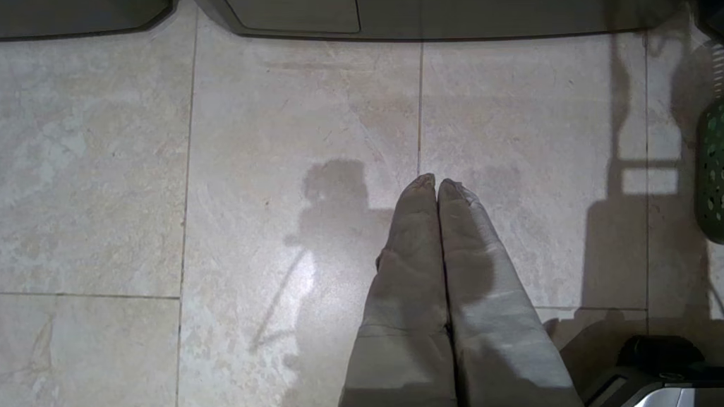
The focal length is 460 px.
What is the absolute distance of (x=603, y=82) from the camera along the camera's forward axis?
0.68 meters

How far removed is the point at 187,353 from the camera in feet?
2.28

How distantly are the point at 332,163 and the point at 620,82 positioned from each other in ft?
1.47

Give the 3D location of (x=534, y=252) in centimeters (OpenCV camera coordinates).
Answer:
(25.3, 7.2, 66.3)

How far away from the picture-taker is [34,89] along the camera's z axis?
0.74 metres

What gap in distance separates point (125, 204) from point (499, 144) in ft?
1.85

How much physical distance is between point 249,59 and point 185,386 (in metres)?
0.50

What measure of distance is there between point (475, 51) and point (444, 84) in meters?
0.07

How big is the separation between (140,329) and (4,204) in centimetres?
27.9

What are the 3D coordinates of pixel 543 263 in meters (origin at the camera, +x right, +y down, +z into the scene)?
(0.265, 0.087, 0.660)

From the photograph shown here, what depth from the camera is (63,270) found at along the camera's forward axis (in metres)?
0.72

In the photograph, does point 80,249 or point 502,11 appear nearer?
point 502,11

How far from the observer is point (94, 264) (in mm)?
716

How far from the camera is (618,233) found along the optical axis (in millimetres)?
654

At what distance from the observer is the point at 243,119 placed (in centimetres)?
71.6

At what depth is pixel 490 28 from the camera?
0.65m

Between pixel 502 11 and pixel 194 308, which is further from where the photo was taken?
pixel 194 308

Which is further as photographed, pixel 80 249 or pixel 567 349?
pixel 80 249

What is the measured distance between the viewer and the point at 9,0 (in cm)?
62.7

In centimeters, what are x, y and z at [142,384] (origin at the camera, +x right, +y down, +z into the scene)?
(-32.3, 26.9, 69.7)

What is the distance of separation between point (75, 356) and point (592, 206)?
0.80 meters
